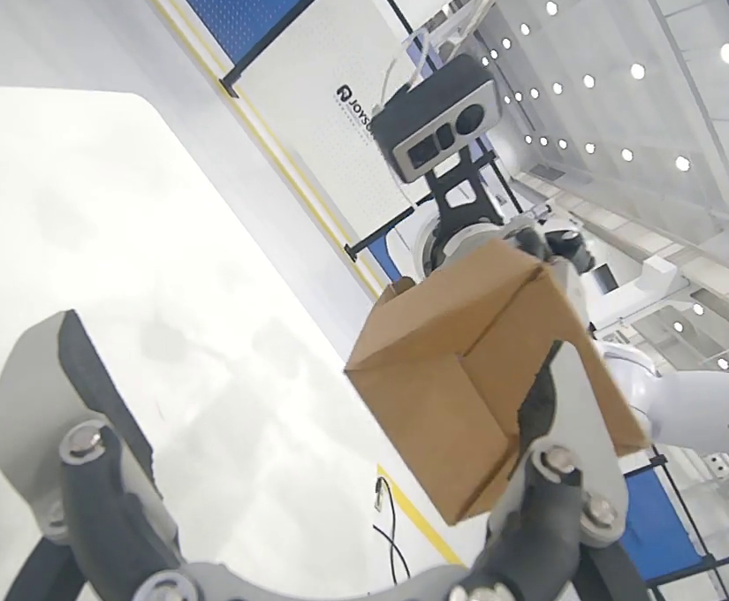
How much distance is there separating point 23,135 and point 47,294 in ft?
0.521

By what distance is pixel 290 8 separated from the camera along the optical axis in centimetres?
266.6

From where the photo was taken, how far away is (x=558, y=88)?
6.233 m

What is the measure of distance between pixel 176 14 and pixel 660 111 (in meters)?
5.270

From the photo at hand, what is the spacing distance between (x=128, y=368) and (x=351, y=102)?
9.472ft

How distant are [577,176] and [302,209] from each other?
532.5cm

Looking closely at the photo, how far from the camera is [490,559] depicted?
0.067 meters

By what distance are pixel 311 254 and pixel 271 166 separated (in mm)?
717

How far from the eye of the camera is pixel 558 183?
21.374ft

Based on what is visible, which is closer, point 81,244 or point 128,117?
point 81,244

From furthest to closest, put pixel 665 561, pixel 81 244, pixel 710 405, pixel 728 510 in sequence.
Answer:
pixel 728 510
pixel 665 561
pixel 710 405
pixel 81 244

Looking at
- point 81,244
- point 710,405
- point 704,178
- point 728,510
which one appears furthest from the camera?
point 704,178

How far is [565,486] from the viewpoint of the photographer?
7.9 centimetres

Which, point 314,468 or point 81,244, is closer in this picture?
point 81,244

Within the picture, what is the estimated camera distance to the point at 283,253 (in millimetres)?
2268

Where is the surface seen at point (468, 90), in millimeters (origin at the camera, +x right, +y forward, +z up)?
(54, 227, 108)

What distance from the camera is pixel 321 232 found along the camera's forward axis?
3014 mm

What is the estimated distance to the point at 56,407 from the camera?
72mm

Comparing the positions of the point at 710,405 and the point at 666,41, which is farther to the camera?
the point at 666,41

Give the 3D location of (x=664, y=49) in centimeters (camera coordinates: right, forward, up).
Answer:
(315.2, 459.9, 262.6)

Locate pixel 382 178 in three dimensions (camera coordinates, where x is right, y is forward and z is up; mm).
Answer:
(122, 3050, 861)

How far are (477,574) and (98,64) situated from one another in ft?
7.222

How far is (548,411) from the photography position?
3.90 inches
